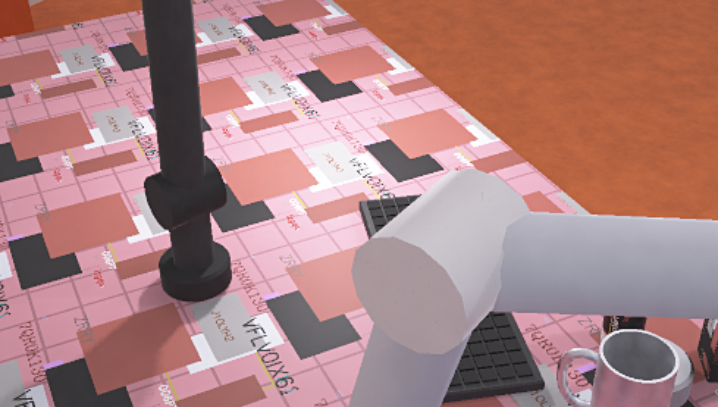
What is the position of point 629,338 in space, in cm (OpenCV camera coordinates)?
(25.5, 12.8, 92.8)

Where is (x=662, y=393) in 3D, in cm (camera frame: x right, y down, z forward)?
(27.2, 16.9, 88.0)

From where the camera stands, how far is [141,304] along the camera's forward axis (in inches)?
44.38

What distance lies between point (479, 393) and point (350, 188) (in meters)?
0.412

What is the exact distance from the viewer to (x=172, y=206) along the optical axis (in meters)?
1.045

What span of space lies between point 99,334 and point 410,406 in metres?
0.610

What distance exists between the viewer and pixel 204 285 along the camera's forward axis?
1116 millimetres

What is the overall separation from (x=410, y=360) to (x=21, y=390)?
0.623 metres

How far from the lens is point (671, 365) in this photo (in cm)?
90.5

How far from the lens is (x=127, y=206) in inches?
50.93

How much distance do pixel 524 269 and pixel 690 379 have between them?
556mm

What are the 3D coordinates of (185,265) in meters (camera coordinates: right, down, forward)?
(-0.203, 0.072, 1.117)

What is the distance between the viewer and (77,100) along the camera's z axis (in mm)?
1542

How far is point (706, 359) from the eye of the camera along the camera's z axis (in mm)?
1024

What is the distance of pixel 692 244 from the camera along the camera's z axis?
0.520 metres

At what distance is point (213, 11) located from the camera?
1.830 metres

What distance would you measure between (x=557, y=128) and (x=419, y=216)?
87.58 inches
